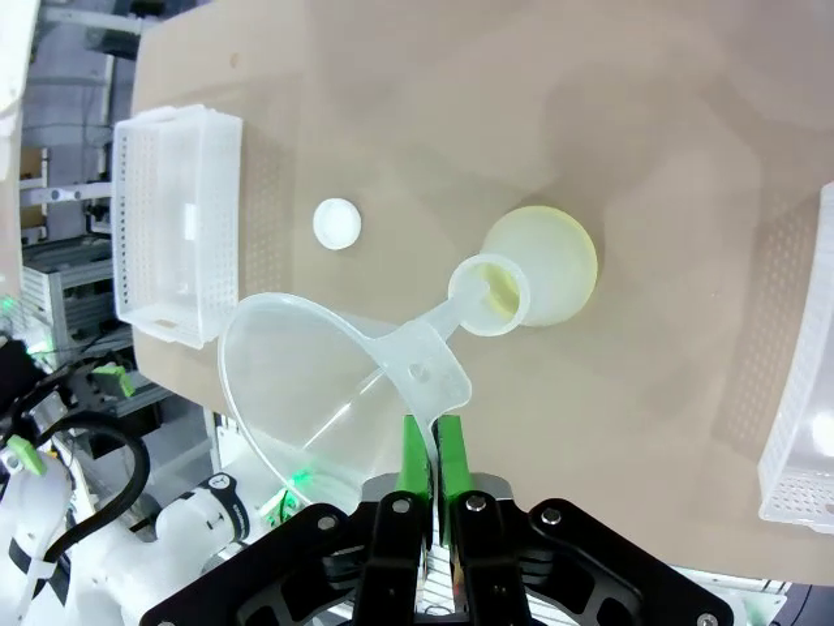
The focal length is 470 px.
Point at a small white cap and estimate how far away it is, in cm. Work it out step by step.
Pixel: (336, 223)
Edges: (336, 198), (336, 249)
Size in pixels = 249 - 198 = 51 px
True size ≈ 5.4 cm
Depth = focal length * true size / size in pixels = 470 * 5.4 / 51 = 49.8 cm
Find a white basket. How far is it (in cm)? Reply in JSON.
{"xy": [177, 223], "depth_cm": 60.9}
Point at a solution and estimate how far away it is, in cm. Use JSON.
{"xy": [562, 261], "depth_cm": 34.2}
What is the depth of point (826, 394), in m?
0.31
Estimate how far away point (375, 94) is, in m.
0.44
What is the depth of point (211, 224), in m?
0.51
